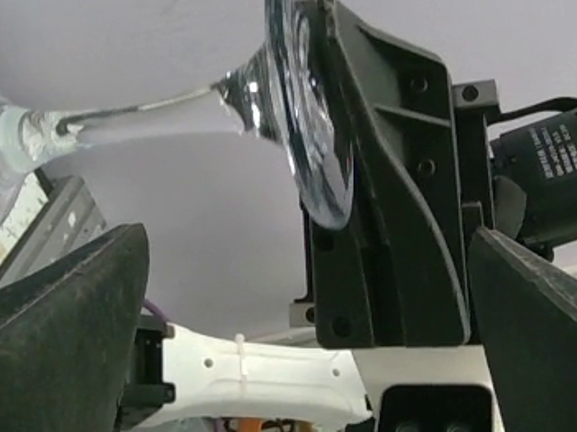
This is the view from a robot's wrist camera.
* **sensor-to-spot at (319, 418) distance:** 0.527 m
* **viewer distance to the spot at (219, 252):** 0.789 m
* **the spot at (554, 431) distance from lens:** 0.096 m
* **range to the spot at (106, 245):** 0.128 m
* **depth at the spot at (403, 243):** 0.209 m
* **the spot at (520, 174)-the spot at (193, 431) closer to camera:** the spot at (520, 174)
